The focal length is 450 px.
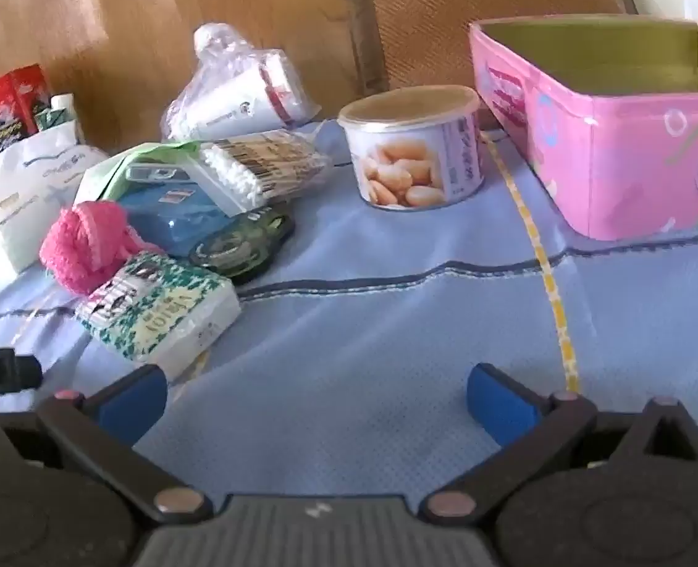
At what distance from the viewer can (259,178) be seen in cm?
26.7

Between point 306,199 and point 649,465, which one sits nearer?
point 649,465

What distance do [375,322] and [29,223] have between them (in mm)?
315

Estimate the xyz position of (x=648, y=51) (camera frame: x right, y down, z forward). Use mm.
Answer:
(339, -248, 383)

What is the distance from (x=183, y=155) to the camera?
28.7cm

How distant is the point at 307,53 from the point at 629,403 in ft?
1.735

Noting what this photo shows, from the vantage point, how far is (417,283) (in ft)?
0.671

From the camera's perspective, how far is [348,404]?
157mm

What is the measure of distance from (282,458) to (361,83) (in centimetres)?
45.9

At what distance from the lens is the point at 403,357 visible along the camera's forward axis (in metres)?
0.170

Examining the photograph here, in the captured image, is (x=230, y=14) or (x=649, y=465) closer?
(x=649, y=465)

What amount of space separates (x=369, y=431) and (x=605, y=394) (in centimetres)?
8.1

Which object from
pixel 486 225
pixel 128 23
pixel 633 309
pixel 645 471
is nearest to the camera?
pixel 645 471

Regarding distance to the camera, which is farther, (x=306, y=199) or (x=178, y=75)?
(x=178, y=75)

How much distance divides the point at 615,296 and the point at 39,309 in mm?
332

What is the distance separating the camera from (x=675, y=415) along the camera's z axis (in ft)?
0.238

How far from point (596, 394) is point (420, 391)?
0.061 metres

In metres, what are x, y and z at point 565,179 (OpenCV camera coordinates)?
(0.109, -0.050, 0.208)

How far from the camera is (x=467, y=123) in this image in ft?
0.783

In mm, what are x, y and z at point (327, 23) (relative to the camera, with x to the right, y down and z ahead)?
(-22, -317, 501)

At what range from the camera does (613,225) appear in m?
0.193

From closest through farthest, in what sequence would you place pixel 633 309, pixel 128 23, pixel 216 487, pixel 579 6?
pixel 216 487
pixel 633 309
pixel 579 6
pixel 128 23

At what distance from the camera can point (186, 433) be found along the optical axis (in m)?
0.157
